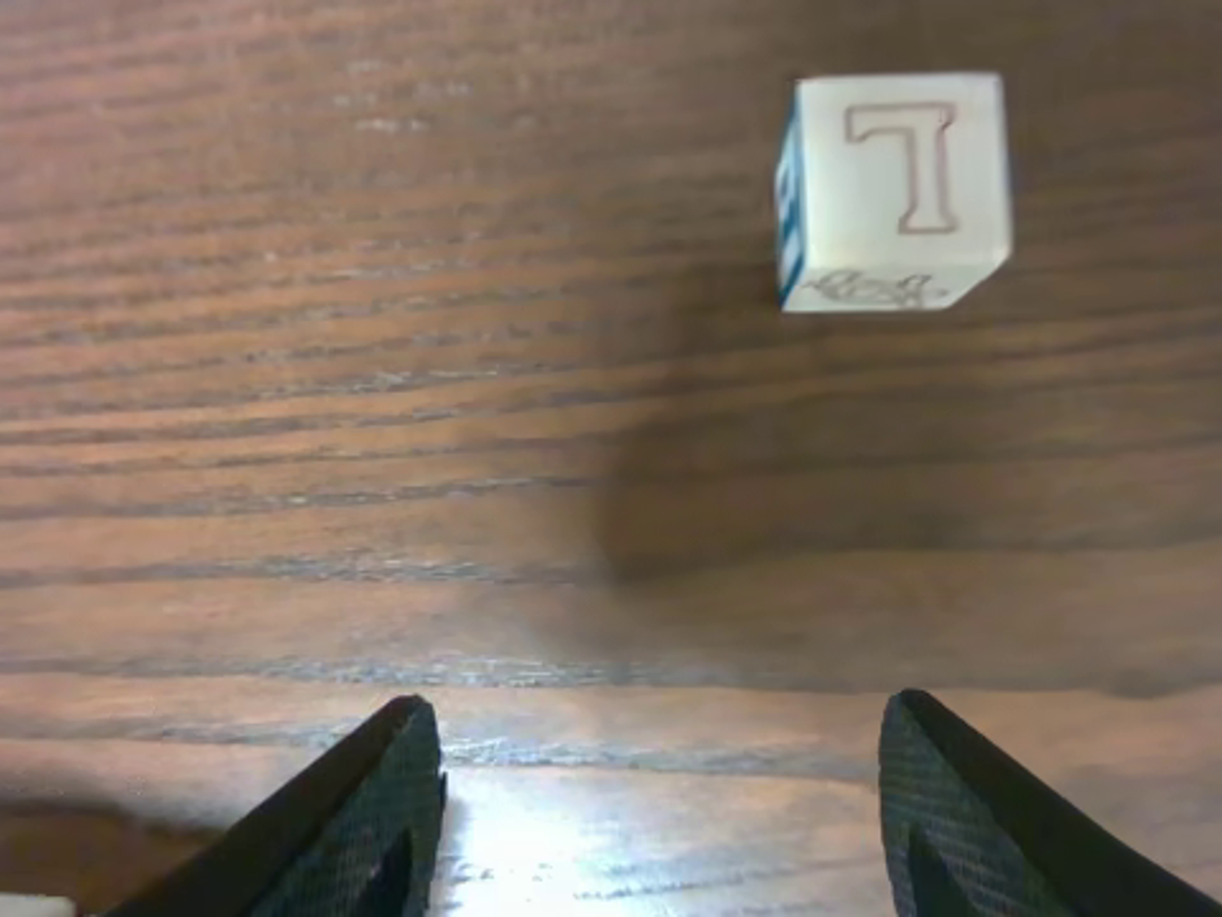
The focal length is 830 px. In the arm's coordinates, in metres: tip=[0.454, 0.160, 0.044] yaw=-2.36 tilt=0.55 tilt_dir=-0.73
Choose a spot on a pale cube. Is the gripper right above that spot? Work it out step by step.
Pale cube: pixel (899, 189)
Where the gripper would land: (660, 687)
Offset right in the picture ≈ 0.036 m
Offset up in the picture ≈ 0.077 m
Picture right, in the arm's axes = (cos(yaw), sin(yaw)) = (cos(-2.36), sin(-2.36)) = (-0.710, -0.704)
Picture up, in the arm's axes = (-sin(yaw), cos(yaw)) = (0.704, -0.710)
Move = offset right × picture right + offset up × picture up = 0.036 × (-0.710, -0.704) + 0.077 × (0.704, -0.710) = (0.029, -0.080) m
New position = tip + move = (0.454, 0.160) + (0.029, -0.080) = (0.483, 0.080) m
Distance to move = √(0.029² + (-0.080)²) = 0.085 m
Lined up (within 0.02 m)? 0.085 ≥ 0.02, so no
